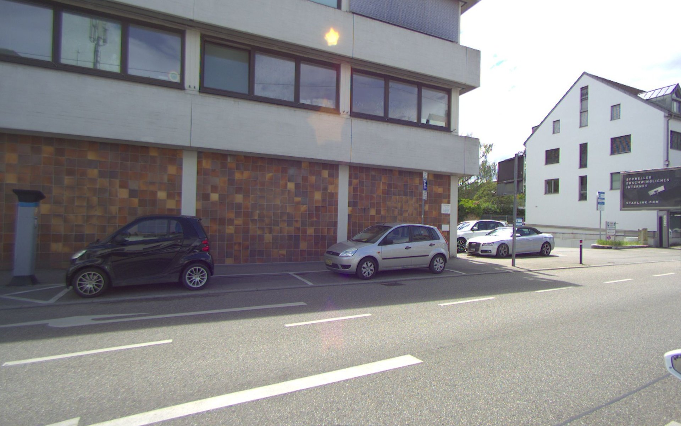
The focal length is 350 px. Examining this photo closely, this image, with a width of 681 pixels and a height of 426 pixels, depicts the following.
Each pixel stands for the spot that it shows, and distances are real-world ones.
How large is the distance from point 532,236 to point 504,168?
4886 mm

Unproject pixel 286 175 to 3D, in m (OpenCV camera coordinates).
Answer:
(-1.98, -1.32, 12.07)

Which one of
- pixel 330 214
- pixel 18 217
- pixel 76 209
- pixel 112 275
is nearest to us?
pixel 112 275

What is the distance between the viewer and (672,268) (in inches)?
450

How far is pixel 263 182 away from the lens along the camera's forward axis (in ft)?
38.7

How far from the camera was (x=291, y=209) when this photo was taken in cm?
1219

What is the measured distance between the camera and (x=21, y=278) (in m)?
7.57

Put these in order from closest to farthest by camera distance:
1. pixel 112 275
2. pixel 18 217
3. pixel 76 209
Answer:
pixel 112 275 → pixel 18 217 → pixel 76 209

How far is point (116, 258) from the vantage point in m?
6.72

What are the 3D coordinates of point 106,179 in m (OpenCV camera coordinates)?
(-6.74, -0.98, 9.97)

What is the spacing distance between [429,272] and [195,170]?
772 cm

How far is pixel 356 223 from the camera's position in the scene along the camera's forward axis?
13.3 meters

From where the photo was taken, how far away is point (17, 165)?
9145mm

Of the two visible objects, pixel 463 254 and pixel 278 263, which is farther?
pixel 463 254

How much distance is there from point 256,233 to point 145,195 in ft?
11.3

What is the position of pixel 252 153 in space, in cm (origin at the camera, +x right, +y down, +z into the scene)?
(-303, -197, 1164)

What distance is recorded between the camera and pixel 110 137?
32.9ft

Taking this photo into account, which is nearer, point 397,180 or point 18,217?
point 18,217

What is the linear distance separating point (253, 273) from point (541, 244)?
14050 mm

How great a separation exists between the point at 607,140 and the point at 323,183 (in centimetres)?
3409

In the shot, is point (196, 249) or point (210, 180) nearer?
point (196, 249)

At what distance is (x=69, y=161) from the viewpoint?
964 cm

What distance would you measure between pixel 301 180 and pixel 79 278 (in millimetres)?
7144
